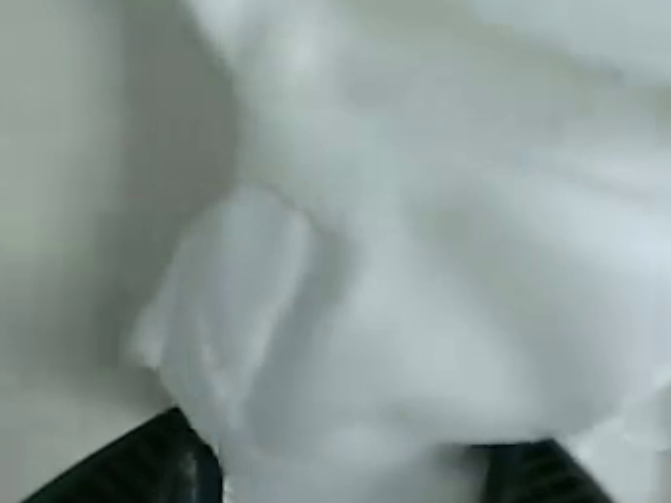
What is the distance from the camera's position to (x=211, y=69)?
0.104m

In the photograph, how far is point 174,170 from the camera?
0.103 meters

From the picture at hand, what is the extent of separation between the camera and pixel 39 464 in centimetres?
12.0

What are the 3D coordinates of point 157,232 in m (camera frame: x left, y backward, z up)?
(0.022, -0.107, 0.002)

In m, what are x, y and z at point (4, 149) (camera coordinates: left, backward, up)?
(0.039, -0.102, 0.012)

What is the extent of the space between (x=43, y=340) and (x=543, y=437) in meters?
0.080

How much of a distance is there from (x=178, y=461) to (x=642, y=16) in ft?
0.294

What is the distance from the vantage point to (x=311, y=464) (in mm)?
145

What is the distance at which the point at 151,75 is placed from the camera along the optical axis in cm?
9.9

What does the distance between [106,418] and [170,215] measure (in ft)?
0.116

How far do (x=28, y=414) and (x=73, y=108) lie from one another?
0.044 meters

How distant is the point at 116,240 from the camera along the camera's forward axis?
107mm

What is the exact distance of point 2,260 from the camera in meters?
0.107

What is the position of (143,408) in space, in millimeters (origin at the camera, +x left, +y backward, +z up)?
(30, -135, -25)

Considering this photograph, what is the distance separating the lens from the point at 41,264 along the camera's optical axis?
0.108m

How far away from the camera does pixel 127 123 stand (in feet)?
0.332
